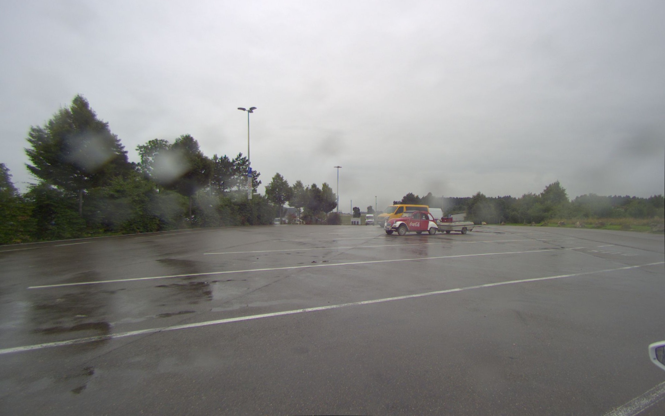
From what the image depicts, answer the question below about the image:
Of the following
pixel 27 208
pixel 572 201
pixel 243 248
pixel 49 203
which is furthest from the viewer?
pixel 572 201

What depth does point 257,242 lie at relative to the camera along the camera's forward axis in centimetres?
1382

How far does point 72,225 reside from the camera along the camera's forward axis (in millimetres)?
15657

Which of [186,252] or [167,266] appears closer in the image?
[186,252]

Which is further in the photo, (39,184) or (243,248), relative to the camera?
(39,184)

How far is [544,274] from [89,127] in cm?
1899

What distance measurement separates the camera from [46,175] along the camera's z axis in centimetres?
1542

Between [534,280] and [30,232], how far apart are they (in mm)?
18745

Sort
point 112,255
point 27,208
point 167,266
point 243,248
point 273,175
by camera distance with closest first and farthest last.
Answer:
point 243,248, point 27,208, point 112,255, point 167,266, point 273,175

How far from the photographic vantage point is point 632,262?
415 inches

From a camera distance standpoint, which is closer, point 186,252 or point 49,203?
point 186,252

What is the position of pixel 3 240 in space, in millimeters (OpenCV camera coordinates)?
(-12750, 1098, 13105)

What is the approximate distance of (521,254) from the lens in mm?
11637

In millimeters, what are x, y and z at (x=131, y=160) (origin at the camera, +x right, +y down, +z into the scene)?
(-37097, -8733, 62080)

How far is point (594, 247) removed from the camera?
1459 cm

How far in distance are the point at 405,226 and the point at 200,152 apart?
14.7m

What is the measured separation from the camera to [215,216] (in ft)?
85.1

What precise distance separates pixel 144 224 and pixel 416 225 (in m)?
16.2

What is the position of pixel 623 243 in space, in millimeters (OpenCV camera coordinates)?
(13978, 1519, 16505)

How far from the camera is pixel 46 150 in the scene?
610 inches

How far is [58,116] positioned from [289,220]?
84.8 feet

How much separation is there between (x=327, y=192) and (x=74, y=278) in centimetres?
3979

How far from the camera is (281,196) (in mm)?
37334
